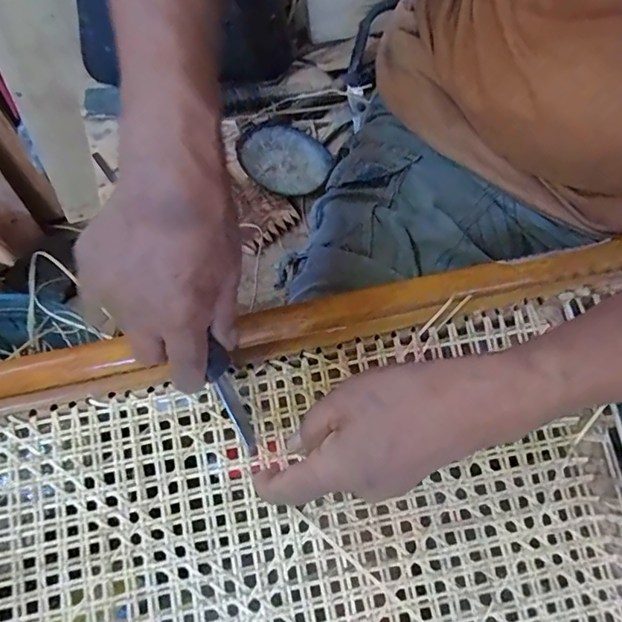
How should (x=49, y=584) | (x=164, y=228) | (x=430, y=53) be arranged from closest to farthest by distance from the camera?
1. (x=164, y=228)
2. (x=49, y=584)
3. (x=430, y=53)

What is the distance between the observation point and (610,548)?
1.037 feet

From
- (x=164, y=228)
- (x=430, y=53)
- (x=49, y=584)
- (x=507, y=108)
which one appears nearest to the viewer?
(x=164, y=228)

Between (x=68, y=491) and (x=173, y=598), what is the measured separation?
0.09 metres

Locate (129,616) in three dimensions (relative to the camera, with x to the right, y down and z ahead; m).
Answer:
(-0.109, 0.183, 0.290)

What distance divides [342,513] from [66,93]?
2.067 ft

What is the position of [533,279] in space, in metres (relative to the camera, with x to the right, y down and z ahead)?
(0.162, -0.023, 0.353)

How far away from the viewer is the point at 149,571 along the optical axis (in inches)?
11.67

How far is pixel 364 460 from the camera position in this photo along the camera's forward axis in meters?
0.25

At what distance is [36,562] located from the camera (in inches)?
11.46

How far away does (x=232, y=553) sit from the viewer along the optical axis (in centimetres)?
30.3

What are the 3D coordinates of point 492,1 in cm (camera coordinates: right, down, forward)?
(11.3, -19.3, 30.1)

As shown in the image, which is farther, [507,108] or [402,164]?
[402,164]

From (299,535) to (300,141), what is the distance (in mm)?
404

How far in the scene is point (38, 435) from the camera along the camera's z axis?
31.2cm

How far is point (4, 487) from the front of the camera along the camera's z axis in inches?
11.85

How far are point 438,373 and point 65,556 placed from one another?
24.9 cm

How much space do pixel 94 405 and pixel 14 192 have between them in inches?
27.12

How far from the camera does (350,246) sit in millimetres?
379

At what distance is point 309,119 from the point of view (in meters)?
0.57

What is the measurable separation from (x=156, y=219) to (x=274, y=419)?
0.15 m

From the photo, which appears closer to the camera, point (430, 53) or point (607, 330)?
point (607, 330)

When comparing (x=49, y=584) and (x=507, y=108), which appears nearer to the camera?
(x=49, y=584)
